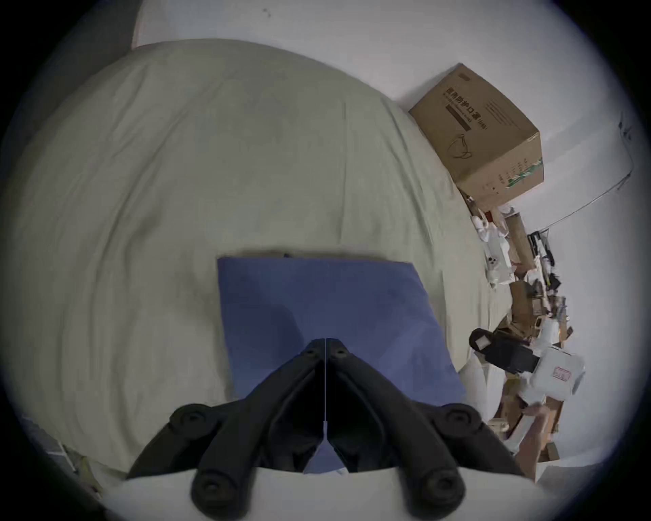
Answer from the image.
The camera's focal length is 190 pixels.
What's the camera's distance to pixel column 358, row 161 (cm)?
30.9 cm
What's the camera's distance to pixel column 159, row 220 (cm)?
13.1 cm
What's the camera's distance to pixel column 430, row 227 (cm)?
35.9 cm
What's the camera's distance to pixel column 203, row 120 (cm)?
18.5 cm
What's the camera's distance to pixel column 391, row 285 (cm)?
20.7 cm
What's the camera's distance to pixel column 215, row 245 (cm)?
15.3 cm
